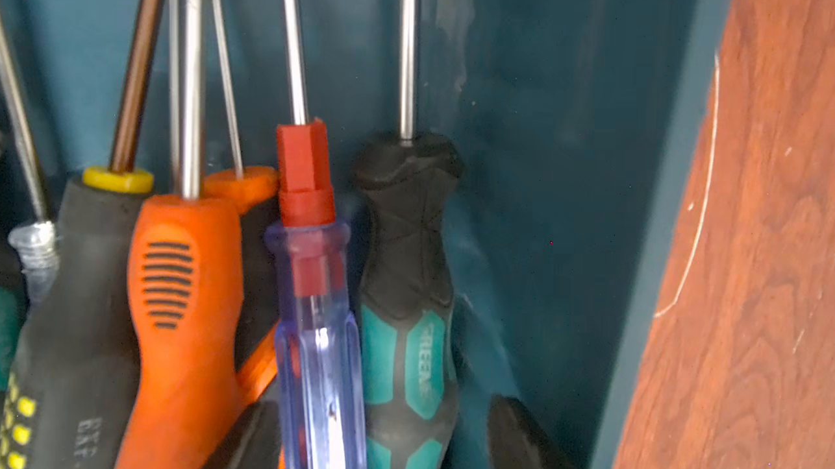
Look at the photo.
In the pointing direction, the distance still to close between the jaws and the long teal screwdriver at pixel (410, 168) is 3.1cm.
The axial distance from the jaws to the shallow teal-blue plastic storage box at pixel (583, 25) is 2.7cm.
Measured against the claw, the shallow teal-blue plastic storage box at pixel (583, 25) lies right.
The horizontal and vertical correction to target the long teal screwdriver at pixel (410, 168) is 0.3cm to the right and 4.4cm up.
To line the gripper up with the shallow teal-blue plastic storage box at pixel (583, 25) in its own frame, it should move 3.7cm to the right and 7.5cm up.
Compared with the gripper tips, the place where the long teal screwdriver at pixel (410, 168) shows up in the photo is higher.
